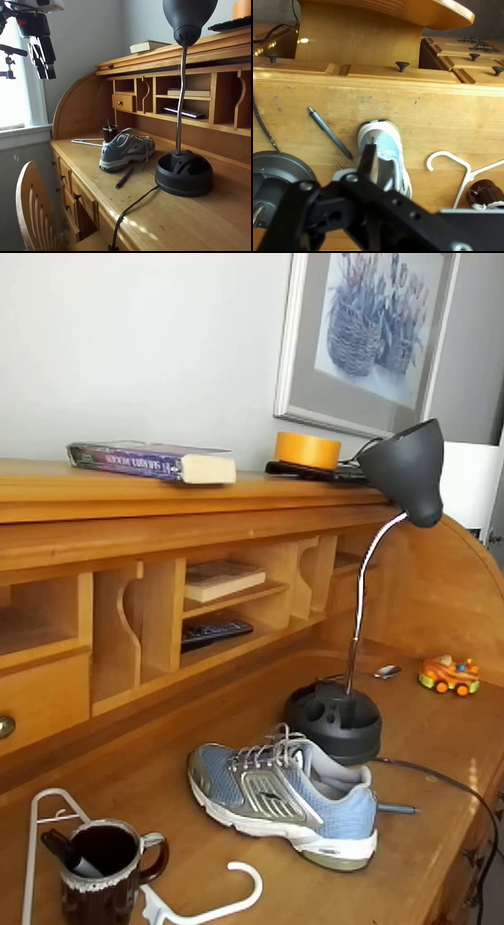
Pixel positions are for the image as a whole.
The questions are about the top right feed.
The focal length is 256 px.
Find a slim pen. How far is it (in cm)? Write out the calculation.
Pixel: (330, 132)
Edges: (308, 107), (352, 160)
Span in the image = sqrt((352 - 308)^2 + (160 - 107)^2) = 69 px
True span: about 14.1 cm
Distance from the camera = focal length * true span / span in the image = 256 * 14.1 / 69 = 52.3 cm
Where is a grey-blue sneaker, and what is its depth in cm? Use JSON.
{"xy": [381, 134], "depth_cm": 45.4}
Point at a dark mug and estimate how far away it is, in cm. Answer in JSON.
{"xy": [485, 193], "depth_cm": 53.9}
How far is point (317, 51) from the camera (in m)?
0.778
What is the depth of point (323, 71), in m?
0.496
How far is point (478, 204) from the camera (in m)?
0.519
